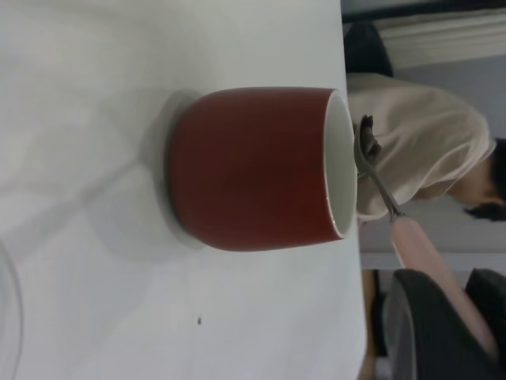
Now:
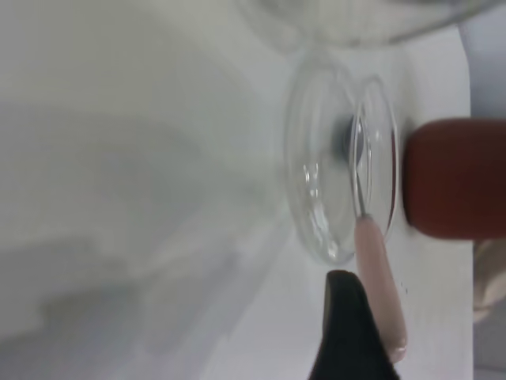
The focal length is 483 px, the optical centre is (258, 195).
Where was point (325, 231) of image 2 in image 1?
out of view
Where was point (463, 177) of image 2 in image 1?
[233, 184]
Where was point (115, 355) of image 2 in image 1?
out of view
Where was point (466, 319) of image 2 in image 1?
[343, 249]
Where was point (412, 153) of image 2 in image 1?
[173, 147]
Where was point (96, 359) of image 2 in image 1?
out of view
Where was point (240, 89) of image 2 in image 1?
out of view
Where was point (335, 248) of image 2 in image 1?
out of view
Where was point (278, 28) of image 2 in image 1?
out of view
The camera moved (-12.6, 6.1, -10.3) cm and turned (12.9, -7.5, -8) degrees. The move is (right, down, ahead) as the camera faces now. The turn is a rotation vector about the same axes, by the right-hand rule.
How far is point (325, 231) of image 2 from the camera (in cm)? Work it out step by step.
Match in image 1: out of view, so can't triangulate
Depth by eye ≈ 23.2 cm
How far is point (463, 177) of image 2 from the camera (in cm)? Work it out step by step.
Match in image 1: (233, 184)
Lens distortion: small
With the camera's turn undone = (233, 184) rotated by (-12.9, 7.5, 8) degrees = (291, 295)
Shift in x = 291 − 463 = -172 px
Pixels from centre = 291 − 258 = 33 px
Depth = (focal length × move right − pixels from centre × move ahead) / shift = (483 × (-12.6) − 33 × (-10.3)) / (-172) = (-6085.8 − (-339.9)) / (-172) = -5745.9 / (-172) = 33.4 cm
